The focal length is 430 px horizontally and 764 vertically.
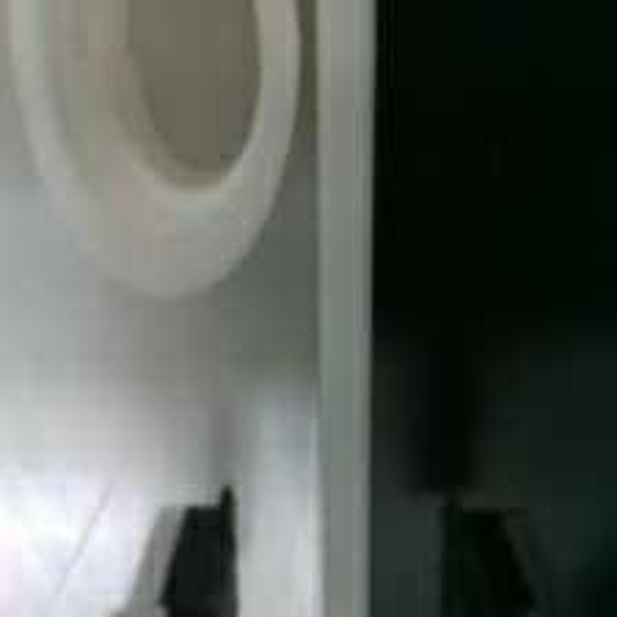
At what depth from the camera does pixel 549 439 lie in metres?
0.093

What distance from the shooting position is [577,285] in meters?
0.087

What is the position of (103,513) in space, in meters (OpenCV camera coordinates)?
(-0.044, 0.025, 0.092)

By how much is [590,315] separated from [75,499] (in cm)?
10.8

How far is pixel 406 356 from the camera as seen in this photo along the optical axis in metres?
0.089

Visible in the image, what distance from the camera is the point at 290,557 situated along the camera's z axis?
95 mm

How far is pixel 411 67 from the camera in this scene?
3.14 inches

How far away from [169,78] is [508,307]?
7.0 centimetres

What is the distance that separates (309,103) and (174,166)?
1.01 inches

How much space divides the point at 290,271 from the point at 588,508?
7.2cm

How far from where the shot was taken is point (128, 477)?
0.298ft

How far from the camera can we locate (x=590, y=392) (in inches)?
3.59

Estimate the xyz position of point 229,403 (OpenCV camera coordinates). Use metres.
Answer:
(-0.017, 0.011, 0.088)

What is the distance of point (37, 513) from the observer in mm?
92

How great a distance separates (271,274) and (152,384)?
1.07 inches

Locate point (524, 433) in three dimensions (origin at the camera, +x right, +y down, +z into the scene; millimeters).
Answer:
(45, 16, 93)

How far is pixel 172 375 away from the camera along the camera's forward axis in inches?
3.44
